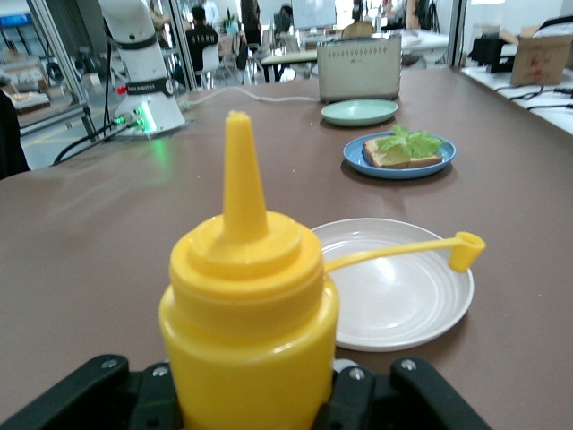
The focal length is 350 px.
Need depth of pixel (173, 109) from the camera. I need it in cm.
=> 102.6 centimetres
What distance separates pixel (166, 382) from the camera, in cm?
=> 11.2 centimetres
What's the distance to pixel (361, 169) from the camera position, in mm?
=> 602 millimetres
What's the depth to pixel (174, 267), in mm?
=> 84 millimetres
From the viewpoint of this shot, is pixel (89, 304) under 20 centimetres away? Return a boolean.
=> false
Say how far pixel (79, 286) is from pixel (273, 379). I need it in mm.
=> 430 millimetres
